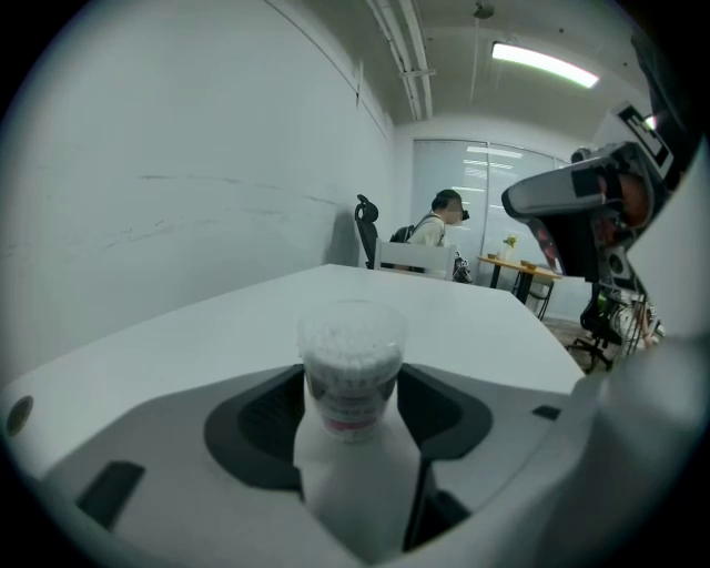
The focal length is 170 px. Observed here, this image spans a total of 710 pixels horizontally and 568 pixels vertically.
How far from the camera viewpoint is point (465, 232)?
204.6cm

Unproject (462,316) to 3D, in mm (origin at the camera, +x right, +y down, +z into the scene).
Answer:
(184, 57, 252)

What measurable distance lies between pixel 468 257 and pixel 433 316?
2.435 m

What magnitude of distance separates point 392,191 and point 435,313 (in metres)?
2.395

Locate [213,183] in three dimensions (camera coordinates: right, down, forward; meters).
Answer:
(-0.451, -0.322, 0.397)

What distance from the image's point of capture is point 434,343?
18.9 cm

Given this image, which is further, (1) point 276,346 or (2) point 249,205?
(2) point 249,205

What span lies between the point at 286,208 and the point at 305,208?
5.14 inches

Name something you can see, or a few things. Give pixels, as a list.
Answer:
- cotton swab container [350, 355]

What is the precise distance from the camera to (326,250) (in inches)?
41.50

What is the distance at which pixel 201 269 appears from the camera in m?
0.425

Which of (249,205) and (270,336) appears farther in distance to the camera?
(249,205)

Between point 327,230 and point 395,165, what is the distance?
6.394ft

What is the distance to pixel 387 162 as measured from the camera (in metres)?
1.848

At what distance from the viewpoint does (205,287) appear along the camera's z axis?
44.6 cm

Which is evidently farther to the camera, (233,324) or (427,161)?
(427,161)

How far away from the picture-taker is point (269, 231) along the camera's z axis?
646mm

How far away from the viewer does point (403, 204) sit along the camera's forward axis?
2.258m
